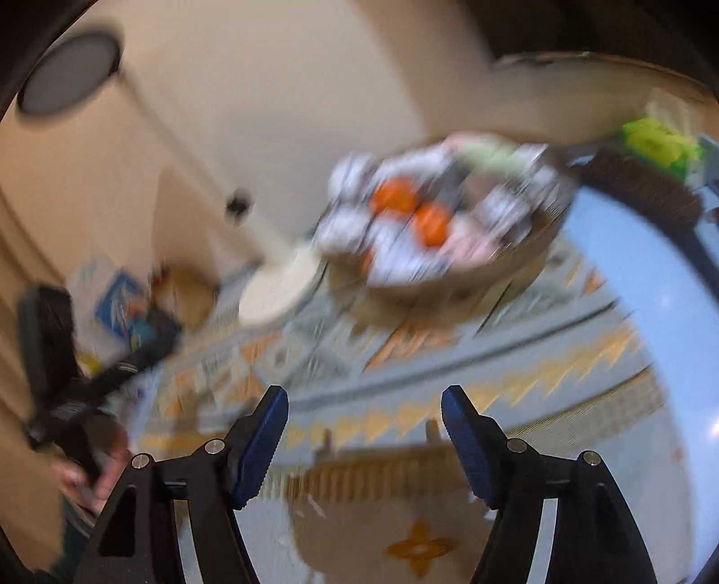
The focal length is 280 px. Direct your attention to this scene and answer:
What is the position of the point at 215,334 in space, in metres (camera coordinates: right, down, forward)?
(-0.250, 0.030, 0.424)

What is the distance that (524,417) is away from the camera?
0.150 metres

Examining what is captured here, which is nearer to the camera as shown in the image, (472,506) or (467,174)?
(472,506)

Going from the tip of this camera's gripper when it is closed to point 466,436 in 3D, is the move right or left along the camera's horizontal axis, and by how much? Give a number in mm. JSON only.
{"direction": "right", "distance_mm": 34}

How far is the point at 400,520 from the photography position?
146 millimetres

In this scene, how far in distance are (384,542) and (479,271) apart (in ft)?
0.626

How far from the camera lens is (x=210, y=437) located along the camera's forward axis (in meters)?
0.278

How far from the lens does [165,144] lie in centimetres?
28.8

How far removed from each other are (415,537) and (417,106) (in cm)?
45.0

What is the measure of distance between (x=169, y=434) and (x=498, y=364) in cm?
44.9

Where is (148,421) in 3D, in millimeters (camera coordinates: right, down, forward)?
(-411, 200, 387)

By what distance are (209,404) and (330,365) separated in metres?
0.198

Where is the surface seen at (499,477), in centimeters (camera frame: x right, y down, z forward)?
(3.9, 4.5, 6.2)

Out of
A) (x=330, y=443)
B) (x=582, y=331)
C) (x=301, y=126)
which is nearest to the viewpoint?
(x=582, y=331)

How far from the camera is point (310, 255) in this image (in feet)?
1.237

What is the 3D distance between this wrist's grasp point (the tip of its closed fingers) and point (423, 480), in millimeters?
87

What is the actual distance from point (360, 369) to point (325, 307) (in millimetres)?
104

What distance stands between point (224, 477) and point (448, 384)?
166mm

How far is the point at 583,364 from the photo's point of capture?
0.145 m

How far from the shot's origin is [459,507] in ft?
0.443

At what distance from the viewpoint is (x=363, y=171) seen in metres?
0.241

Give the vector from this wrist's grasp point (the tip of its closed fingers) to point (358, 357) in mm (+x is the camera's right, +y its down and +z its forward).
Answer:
(-5, 1, 121)

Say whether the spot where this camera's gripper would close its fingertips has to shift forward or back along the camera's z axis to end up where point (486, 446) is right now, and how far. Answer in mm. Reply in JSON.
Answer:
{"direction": "back", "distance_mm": 56}

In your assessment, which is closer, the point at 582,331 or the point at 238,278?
the point at 582,331

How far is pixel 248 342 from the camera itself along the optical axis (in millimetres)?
354

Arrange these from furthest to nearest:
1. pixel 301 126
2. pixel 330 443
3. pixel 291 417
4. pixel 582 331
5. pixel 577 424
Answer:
pixel 301 126 → pixel 291 417 → pixel 330 443 → pixel 582 331 → pixel 577 424

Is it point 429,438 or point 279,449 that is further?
point 279,449
